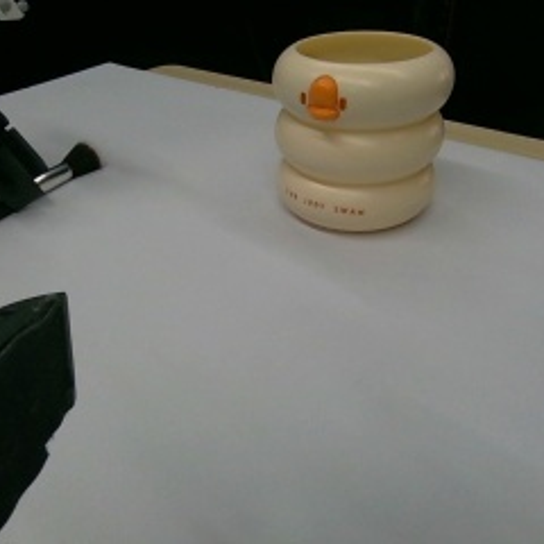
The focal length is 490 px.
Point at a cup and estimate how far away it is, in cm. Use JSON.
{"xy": [361, 80], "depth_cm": 24.7}
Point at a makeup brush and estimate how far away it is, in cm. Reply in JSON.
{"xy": [80, 164], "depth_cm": 39.1}
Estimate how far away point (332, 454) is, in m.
0.19
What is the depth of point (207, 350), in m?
0.23
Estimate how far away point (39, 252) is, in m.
0.31
